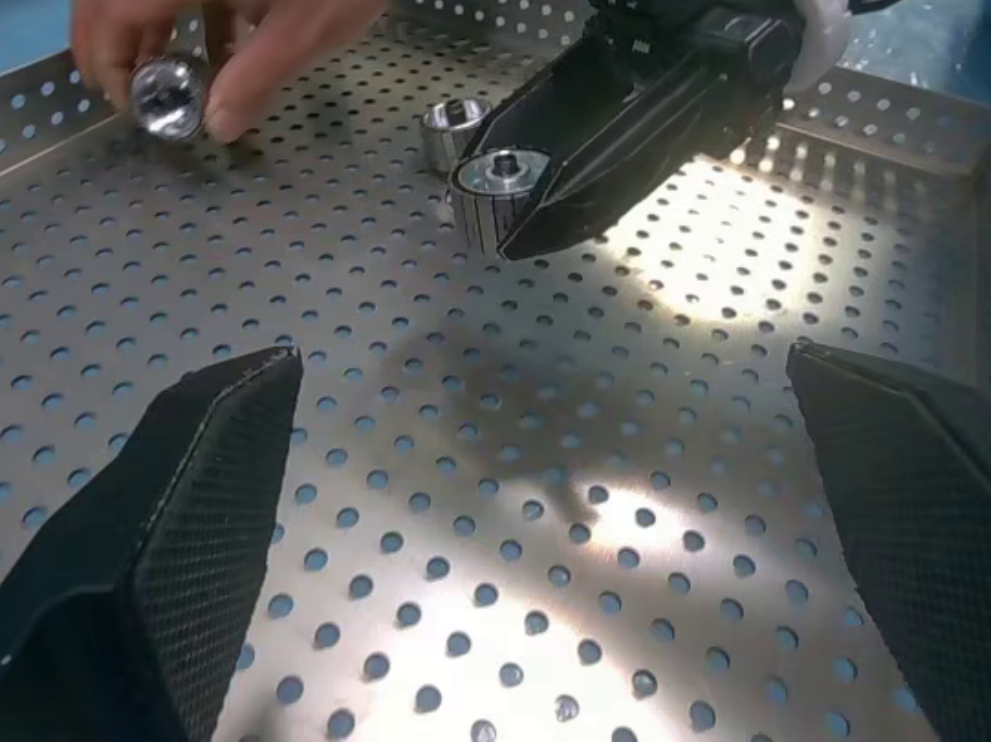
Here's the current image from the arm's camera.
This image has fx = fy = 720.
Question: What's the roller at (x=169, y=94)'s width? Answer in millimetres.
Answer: ~31 millimetres

